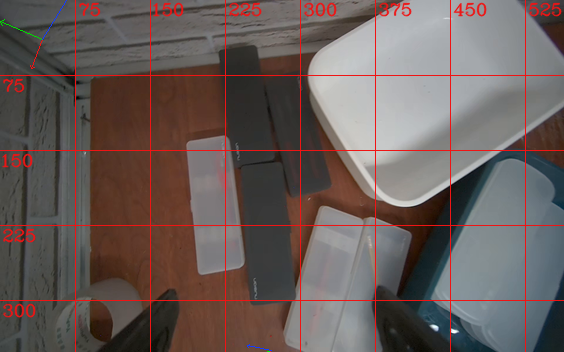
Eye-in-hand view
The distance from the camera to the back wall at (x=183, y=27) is 33.7 centimetres.
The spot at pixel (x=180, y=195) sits 33.0 centimetres from the camera.
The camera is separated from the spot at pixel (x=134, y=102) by 35.5 centimetres.
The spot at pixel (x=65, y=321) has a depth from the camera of 27.6 centimetres.
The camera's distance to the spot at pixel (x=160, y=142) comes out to 34.4 centimetres.
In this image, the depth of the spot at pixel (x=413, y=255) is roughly 32.0 centimetres.
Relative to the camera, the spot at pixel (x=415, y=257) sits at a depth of 32.0 centimetres.
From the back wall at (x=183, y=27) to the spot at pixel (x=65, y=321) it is 45.6 centimetres.
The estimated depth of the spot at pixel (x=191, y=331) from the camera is 30.7 centimetres.
